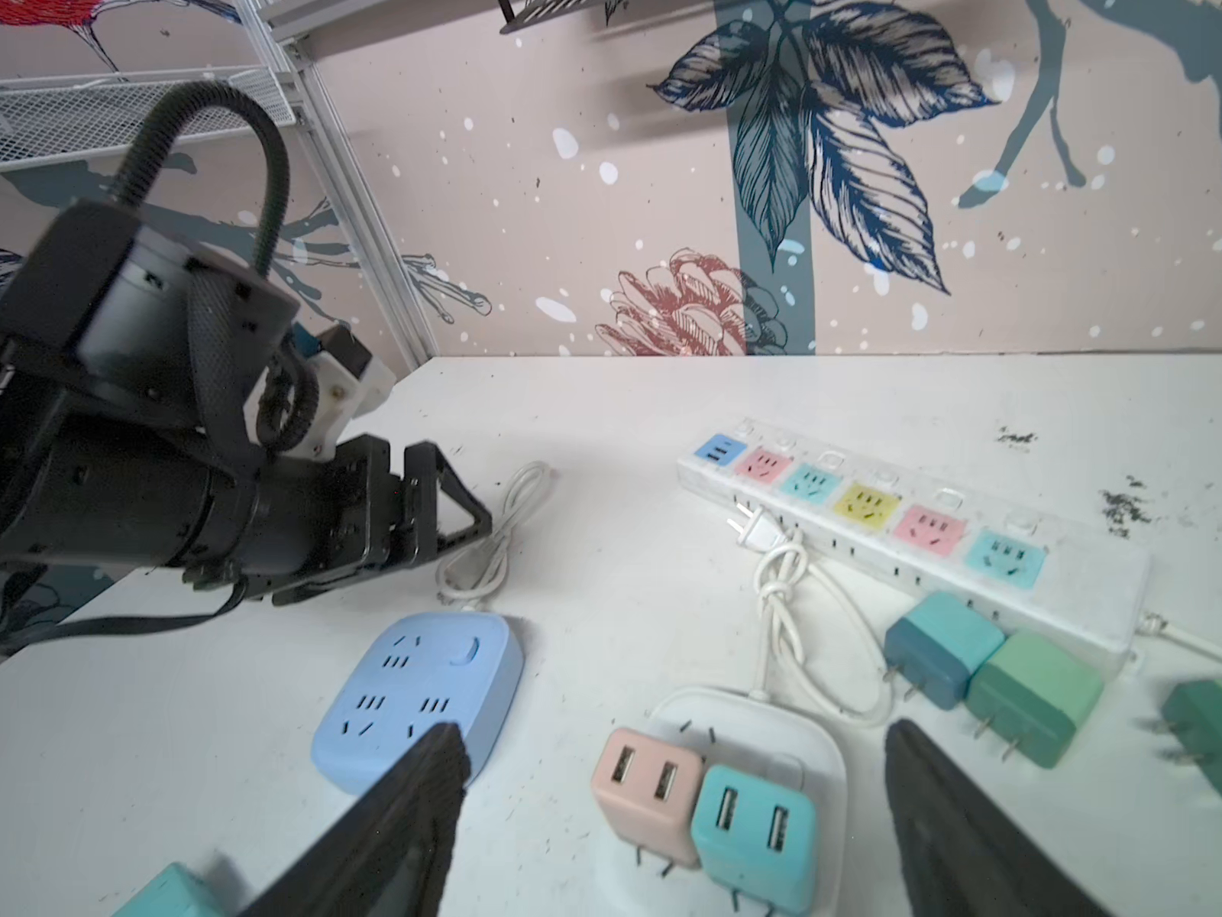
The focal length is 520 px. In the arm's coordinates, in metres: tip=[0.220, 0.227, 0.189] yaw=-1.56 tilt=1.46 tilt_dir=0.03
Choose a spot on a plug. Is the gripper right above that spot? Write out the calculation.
Plug: pixel (648, 772)
Spot straight below the gripper: below the image
Error right in the image ≈ -0.028 m
Error up in the image ≈ 0.049 m
Image right, in the arm's axes = (cos(yaw), sin(yaw)) = (cos(-1.56), sin(-1.56)) = (0.011, -1.000)
Image up, in the arm's axes = (-sin(yaw), cos(yaw)) = (1.000, 0.011)
Move = error right × image right + error up × image up = -0.028 × (0.011, -1.000) + 0.049 × (1.000, 0.011) = (0.049, 0.029) m
Goal = tip + move = (0.220, 0.227) + (0.049, 0.029) = (0.269, 0.256) m
Length of the move = √(0.049² + 0.029²) = 0.057 m
Lined up (within 0.02 m)? 0.057 ≥ 0.02, so no
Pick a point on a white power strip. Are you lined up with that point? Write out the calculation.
White power strip: pixel (1039, 571)
Spot straight below the gripper: below the image
Error right in the image ≈ 0.181 m
Error up in the image ≈ 0.151 m
Image right, in the arm's axes = (cos(yaw), sin(yaw)) = (cos(-1.56), sin(-1.56)) = (0.011, -1.000)
Image up, in the arm's axes = (-sin(yaw), cos(yaw)) = (1.000, 0.011)
Move = error right × image right + error up × image up = 0.181 × (0.011, -1.000) + 0.151 × (1.000, 0.011) = (0.153, -0.179) m
Goal = tip + move = (0.220, 0.227) + (0.153, -0.179) = (0.373, 0.048) m
Length of the move = √(0.153² + (-0.179)²) = 0.235 m
Lined up (within 0.02 m)? 0.235 ≥ 0.02, so no
